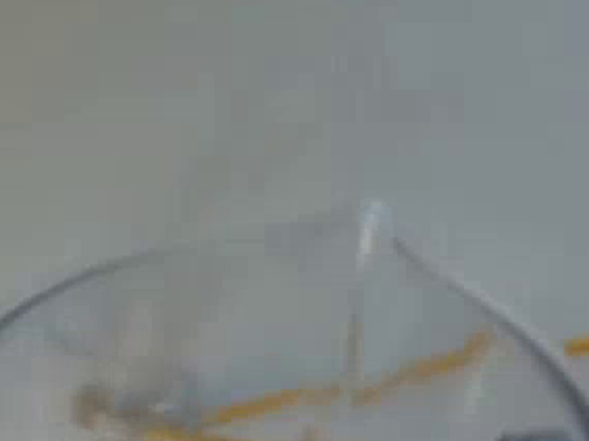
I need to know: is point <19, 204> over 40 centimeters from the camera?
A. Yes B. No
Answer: A
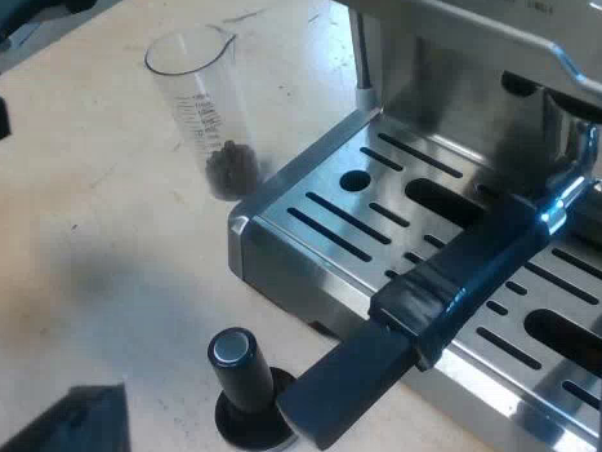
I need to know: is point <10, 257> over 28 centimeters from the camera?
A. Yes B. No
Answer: A
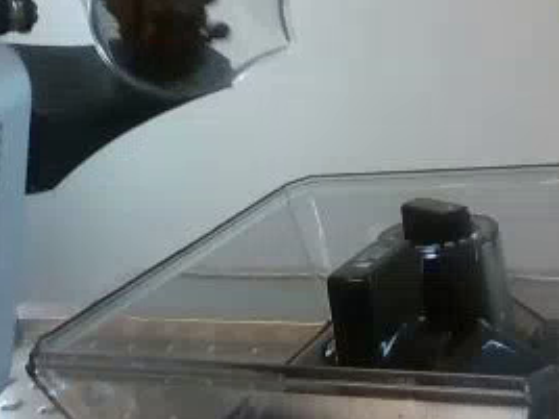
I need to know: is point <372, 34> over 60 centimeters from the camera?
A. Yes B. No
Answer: A
